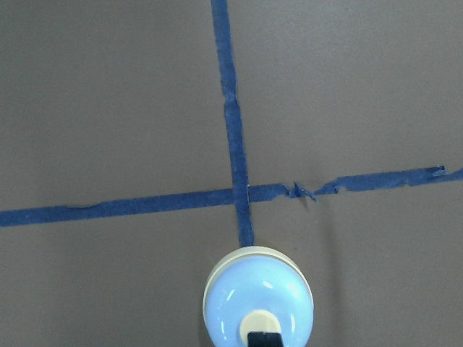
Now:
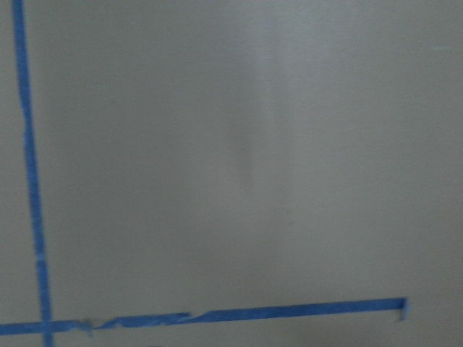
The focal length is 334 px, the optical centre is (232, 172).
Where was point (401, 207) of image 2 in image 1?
out of view
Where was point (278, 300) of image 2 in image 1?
out of view
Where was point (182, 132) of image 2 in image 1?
out of view
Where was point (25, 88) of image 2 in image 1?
out of view
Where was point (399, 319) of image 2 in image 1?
out of view
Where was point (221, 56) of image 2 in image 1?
out of view
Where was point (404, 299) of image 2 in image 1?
out of view
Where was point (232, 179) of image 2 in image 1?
out of view
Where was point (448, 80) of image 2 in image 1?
out of view
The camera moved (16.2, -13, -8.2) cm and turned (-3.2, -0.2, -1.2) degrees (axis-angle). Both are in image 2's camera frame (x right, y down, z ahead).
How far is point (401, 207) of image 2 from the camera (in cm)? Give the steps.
In image 1: out of view, so can't triangulate
Depth ≈ 28.0 cm
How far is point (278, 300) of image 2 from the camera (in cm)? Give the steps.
In image 1: out of view, so can't triangulate
Depth ≈ 28.6 cm
